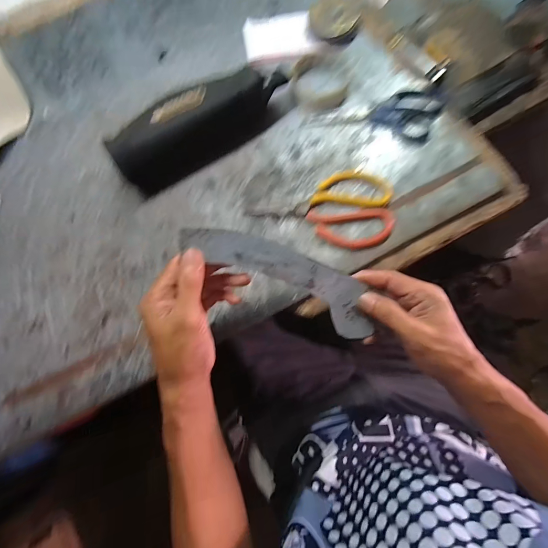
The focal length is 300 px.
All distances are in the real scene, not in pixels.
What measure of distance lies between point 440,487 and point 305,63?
0.529 m

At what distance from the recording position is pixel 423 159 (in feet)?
1.251

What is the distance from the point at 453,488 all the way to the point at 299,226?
0.300 meters

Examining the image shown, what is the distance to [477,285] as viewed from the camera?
1.229 meters

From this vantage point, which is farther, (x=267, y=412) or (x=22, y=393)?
(x=267, y=412)

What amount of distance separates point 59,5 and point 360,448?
0.840m

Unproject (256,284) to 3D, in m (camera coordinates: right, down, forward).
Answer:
(-0.021, 0.013, 0.362)

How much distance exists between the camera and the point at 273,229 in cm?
38.2

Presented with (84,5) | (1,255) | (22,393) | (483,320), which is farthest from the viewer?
(483,320)

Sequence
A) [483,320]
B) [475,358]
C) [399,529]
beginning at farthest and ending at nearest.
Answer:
[483,320] → [475,358] → [399,529]

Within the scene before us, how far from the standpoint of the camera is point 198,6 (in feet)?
1.606

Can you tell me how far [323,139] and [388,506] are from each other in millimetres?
418

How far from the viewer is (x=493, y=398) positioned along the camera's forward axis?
272mm

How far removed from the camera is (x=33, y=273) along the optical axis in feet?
1.286

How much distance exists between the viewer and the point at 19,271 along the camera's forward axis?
0.393 metres

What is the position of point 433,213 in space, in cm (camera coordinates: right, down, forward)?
(19.6, -7.4, 36.4)

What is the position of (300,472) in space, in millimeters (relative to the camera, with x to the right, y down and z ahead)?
(40, 296, 442)

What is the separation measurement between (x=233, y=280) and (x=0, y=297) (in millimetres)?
330

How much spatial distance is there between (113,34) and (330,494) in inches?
28.33

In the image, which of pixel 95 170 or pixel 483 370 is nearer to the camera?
pixel 483 370

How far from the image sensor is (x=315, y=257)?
1.186ft

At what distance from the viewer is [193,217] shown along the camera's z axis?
1.297ft

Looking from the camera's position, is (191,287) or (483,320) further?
(483,320)
